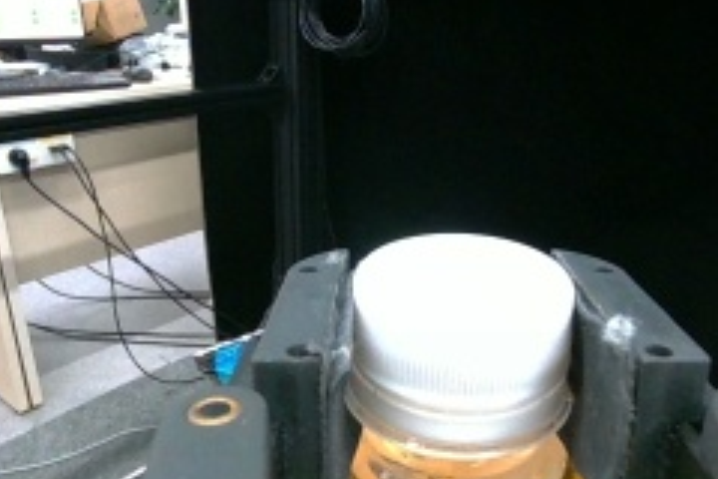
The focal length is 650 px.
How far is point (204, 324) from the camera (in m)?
1.984
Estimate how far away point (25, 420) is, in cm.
156.9
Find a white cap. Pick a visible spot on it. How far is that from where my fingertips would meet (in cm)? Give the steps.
Where the fingertips would meet: pixel (452, 300), depth ≈ 11.4 cm
White cap: pixel (462, 294), depth ≈ 8.2 cm
Ahead = object depth − fingertip depth = 8.2 − 11.4 = -3.2 cm
Right of the fingertips ≈ -0.1 cm
Down from the fingertips ≈ -0.3 cm
Total distance = √(ahead² + right² + down²) = √((-3.2)² + (-0.1)² + (-0.3)²) = 3.2 cm
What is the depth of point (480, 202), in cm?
122.1
